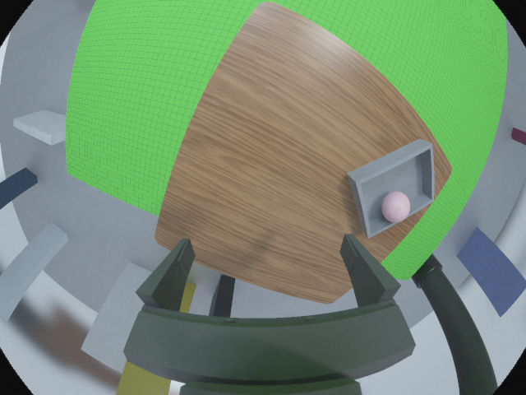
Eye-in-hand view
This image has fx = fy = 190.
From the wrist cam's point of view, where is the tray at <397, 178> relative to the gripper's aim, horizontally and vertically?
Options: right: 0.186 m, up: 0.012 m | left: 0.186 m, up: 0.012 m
right: 0.186 m, up: 0.012 m
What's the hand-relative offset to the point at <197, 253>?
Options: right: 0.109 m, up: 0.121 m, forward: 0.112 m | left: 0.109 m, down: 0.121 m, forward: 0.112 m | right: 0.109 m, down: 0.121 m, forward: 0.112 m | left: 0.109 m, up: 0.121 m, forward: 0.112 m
left: 0.109 m, down: 0.121 m, forward: 0.112 m
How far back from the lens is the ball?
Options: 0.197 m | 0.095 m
0.197 m
